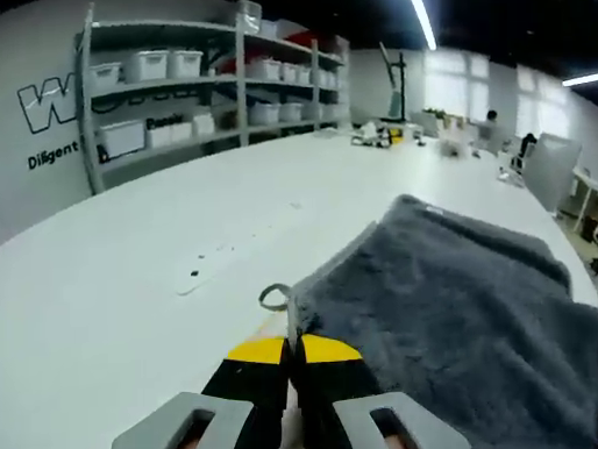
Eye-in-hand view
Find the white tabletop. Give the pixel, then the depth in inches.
(122, 297), 8.5 inches

